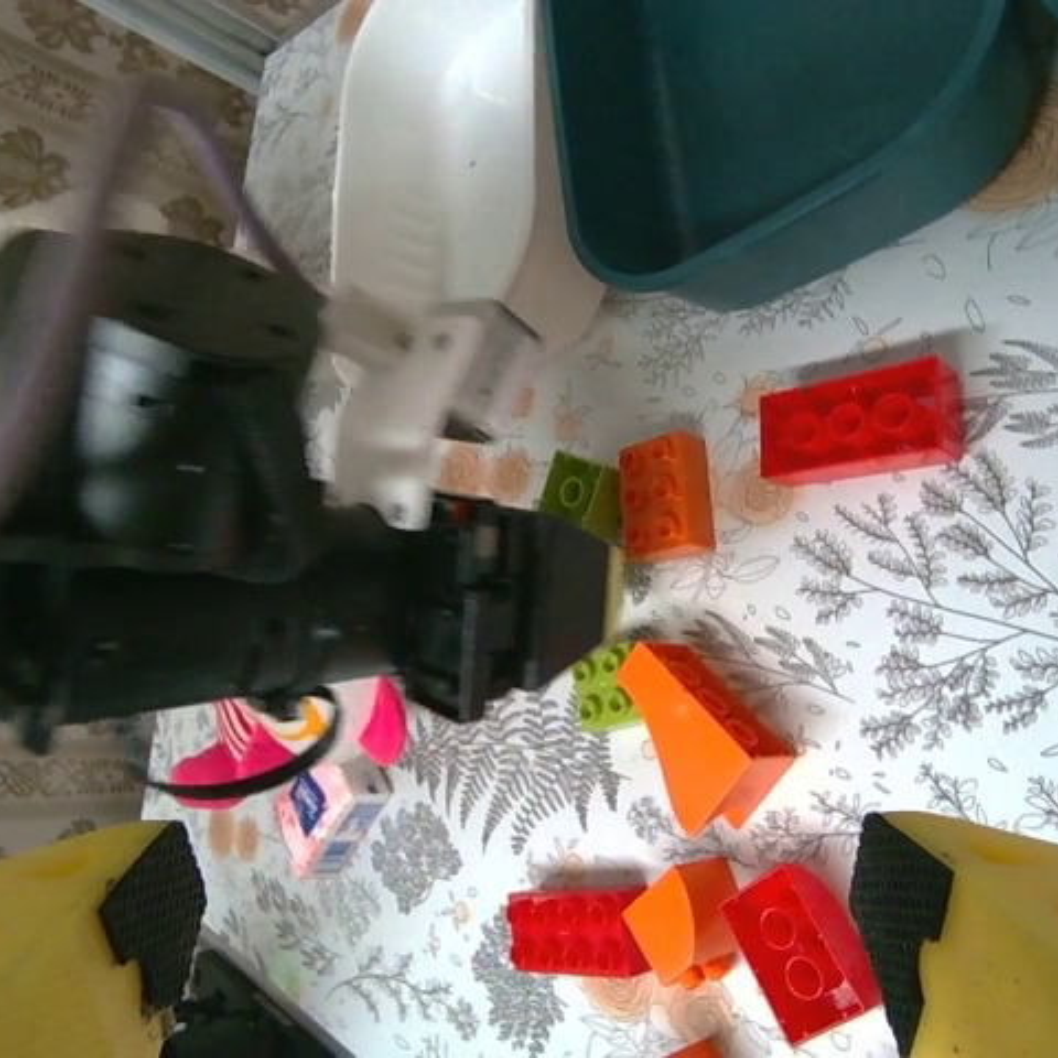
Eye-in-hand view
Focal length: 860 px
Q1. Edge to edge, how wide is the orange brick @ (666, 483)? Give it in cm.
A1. 3.6 cm.

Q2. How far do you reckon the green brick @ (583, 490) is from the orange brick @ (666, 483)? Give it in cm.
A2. 4.4 cm.

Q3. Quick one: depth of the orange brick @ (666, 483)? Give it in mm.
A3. 343 mm.

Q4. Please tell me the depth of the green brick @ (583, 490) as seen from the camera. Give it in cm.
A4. 37.4 cm.

